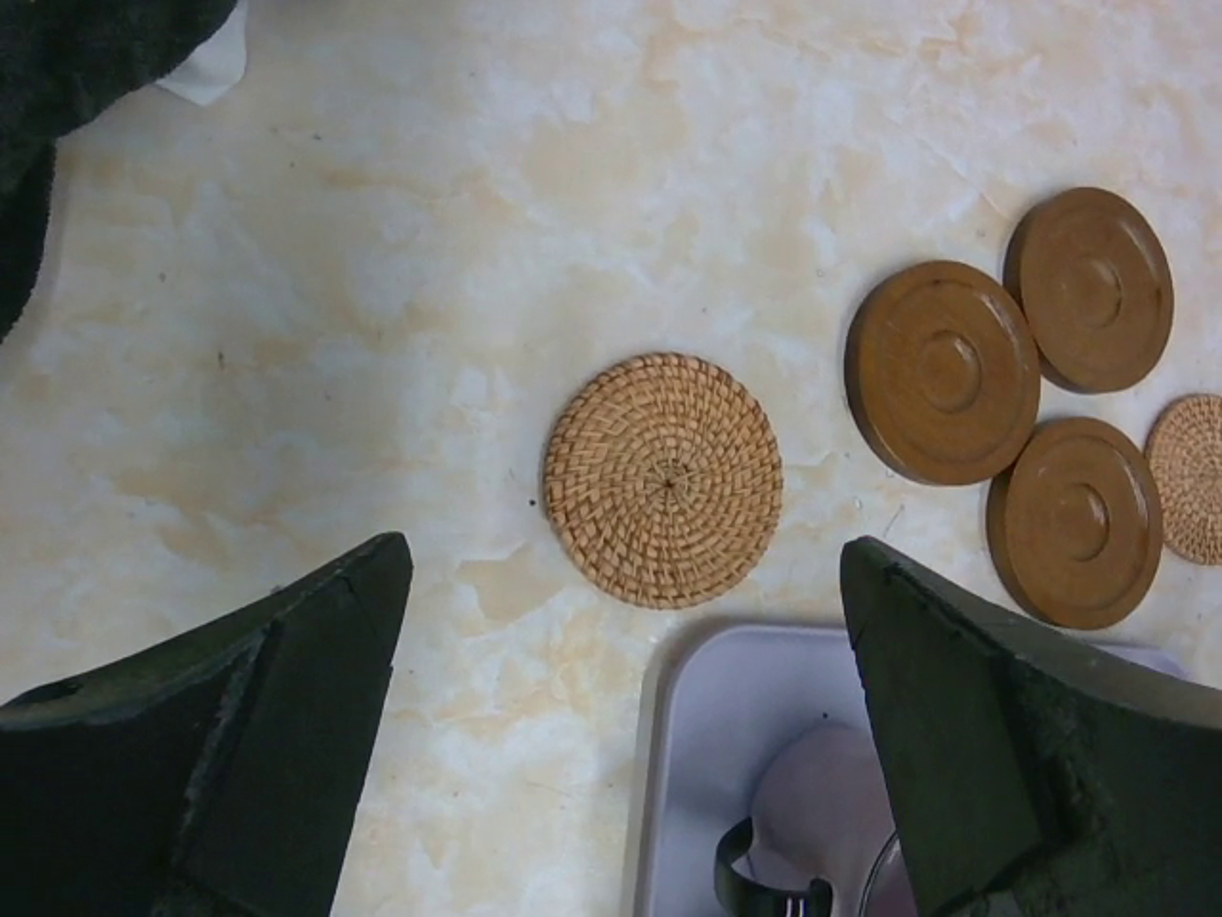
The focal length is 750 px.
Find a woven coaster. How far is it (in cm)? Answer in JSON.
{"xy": [663, 457], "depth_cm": 31.3}
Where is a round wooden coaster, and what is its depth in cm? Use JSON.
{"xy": [940, 354], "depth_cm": 35.9}
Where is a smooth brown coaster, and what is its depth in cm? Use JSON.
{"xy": [1089, 272], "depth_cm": 39.1}
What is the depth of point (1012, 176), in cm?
38.7
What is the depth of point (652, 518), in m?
0.310
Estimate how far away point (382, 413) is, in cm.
28.3
